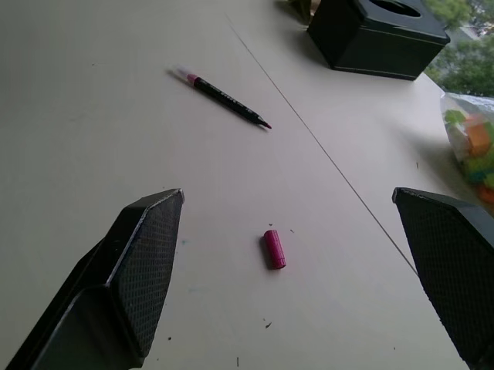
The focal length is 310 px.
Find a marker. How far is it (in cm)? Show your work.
Pixel: (197, 82)
Edges: (175, 68), (271, 128)
Span in the image = √((271 - 175)² + (128 - 68)²) = 113 px
True span ≈ 13.5 cm
Distance = focal length × true span / span in the image = 310 × 13.5 / 113 = 37.0 cm
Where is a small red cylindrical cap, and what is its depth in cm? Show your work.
Pixel: (273, 244)
Edges: (269, 230), (280, 268)
Span in the image = √((280 - 269)² + (268 - 230)²) = 40 px
True span ≈ 3.2 cm
Distance = focal length × true span / span in the image = 310 × 3.2 / 40 = 24.8 cm
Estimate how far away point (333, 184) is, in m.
0.33
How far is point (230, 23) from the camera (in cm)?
47.5
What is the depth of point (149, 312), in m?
0.07
